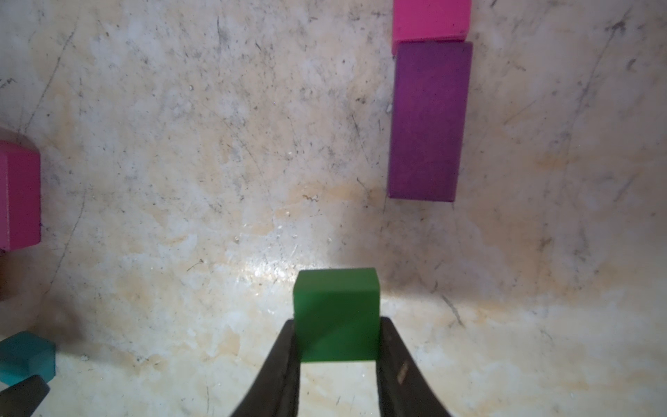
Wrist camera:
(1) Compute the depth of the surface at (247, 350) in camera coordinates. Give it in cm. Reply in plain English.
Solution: 15.0 centimeters from the camera.
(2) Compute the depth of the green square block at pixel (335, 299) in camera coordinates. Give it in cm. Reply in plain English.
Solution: 8.3 centimeters from the camera.
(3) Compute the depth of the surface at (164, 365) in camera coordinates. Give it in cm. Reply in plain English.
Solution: 16.3 centimeters from the camera.
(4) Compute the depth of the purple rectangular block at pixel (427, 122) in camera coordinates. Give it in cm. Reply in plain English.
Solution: 9.9 centimeters from the camera.
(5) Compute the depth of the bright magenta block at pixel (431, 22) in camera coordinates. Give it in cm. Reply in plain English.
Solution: 9.3 centimeters from the camera.
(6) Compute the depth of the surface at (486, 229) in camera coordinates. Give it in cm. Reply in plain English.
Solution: 11.6 centimeters from the camera.
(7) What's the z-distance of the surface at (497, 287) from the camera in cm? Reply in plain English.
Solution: Approximately 11.9 centimeters.
